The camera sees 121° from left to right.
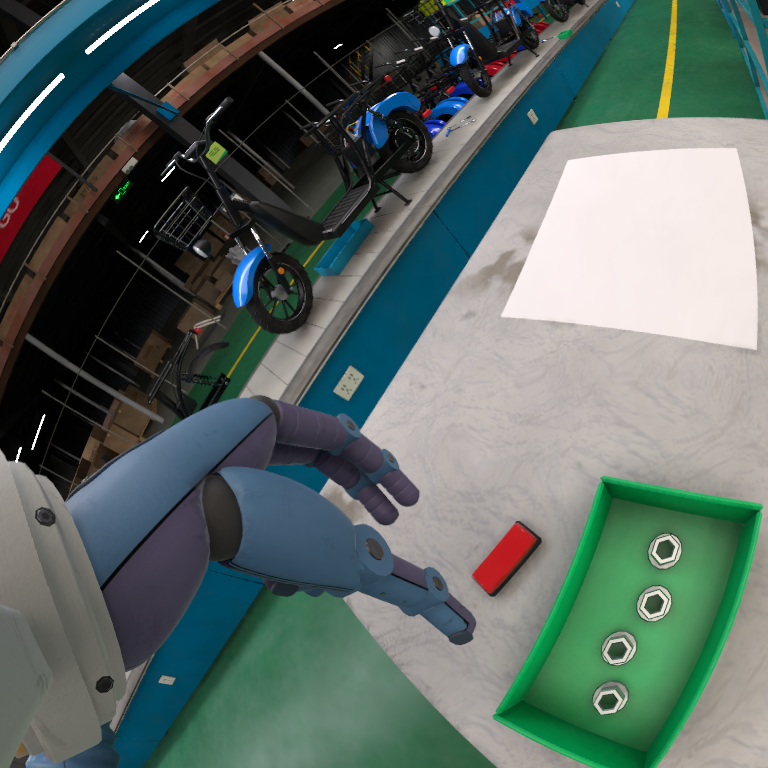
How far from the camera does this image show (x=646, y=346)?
0.25m

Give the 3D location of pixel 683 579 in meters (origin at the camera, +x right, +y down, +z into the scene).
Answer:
(0.192, 0.126, 0.154)

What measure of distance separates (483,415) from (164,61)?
18994 millimetres

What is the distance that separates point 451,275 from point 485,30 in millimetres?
5947

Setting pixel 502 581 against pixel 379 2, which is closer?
pixel 502 581

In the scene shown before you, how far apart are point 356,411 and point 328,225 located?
0.93m

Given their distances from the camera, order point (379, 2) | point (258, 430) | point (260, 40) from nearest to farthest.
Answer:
1. point (258, 430)
2. point (260, 40)
3. point (379, 2)

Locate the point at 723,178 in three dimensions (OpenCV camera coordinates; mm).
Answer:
(393, -238, 240)

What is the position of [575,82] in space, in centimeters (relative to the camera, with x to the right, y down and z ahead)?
(161.3, -254.0, 201.7)

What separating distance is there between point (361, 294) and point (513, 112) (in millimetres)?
1597

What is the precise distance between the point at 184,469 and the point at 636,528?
0.26m

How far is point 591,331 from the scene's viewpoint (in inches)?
11.81

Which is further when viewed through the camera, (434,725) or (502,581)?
(434,725)

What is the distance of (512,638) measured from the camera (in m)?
0.21

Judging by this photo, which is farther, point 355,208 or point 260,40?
point 260,40

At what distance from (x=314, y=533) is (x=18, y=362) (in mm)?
7355

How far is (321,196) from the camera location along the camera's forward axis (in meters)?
5.61

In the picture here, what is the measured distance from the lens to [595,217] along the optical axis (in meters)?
0.36

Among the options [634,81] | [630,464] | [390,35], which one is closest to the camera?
[630,464]

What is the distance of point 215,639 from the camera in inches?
60.21

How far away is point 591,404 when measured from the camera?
0.883ft

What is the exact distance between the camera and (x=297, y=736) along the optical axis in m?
1.03

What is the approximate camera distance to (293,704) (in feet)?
3.78
